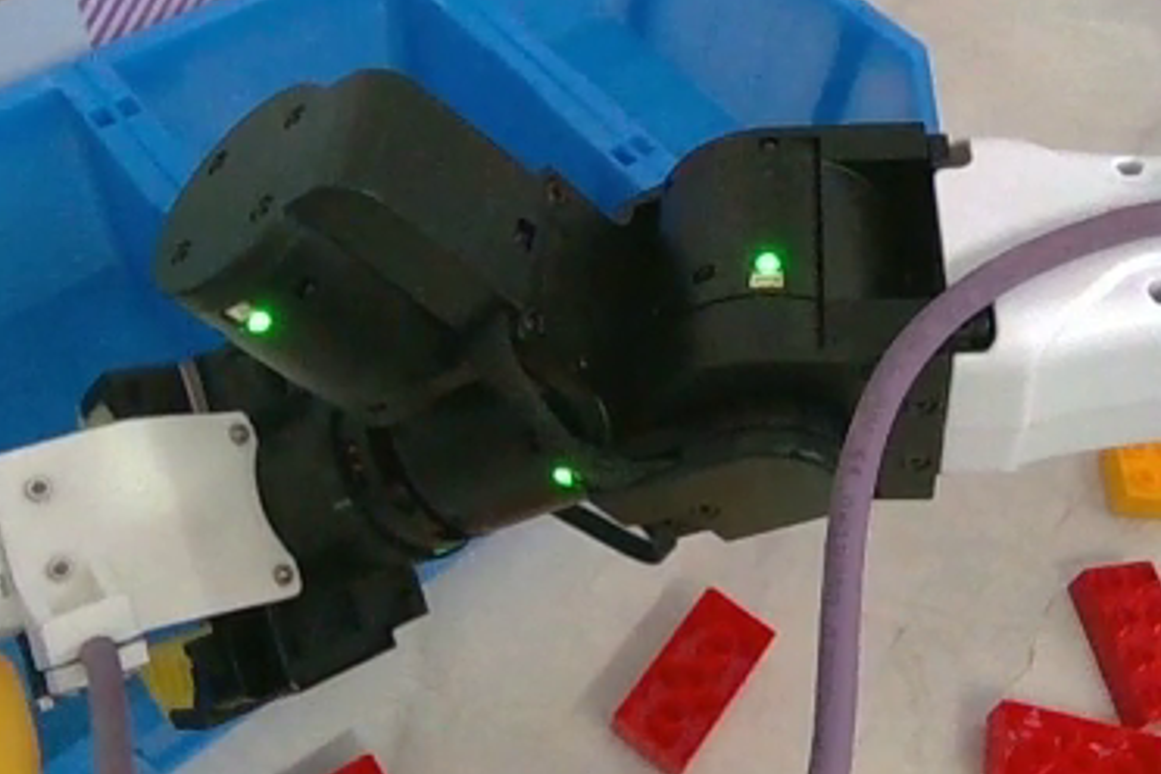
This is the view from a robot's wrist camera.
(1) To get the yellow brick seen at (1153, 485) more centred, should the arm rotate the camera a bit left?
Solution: no
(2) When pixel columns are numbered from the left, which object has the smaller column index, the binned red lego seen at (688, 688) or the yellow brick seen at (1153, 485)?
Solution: the binned red lego
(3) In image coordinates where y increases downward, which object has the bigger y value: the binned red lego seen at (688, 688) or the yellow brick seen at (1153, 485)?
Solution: the binned red lego
